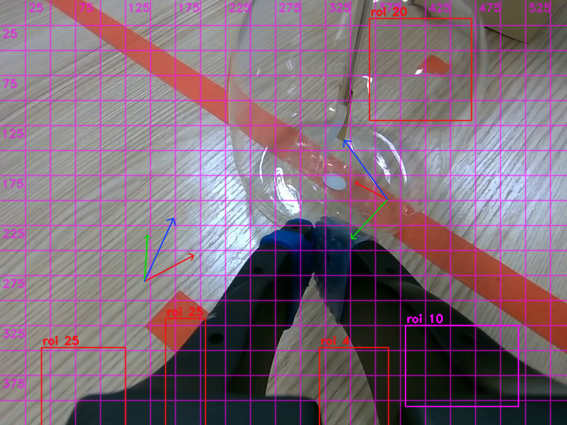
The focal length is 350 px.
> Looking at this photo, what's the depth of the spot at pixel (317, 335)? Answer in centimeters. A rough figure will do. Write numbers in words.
fourteen centimetres
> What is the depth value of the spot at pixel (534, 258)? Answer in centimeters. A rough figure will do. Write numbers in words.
fifteen centimetres
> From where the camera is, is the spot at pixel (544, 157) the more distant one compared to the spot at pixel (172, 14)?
no
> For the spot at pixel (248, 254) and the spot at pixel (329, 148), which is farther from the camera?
the spot at pixel (329, 148)
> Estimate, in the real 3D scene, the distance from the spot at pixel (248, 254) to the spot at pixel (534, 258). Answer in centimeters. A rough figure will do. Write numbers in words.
thirteen centimetres
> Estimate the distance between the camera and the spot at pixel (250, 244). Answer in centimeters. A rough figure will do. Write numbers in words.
sixteen centimetres
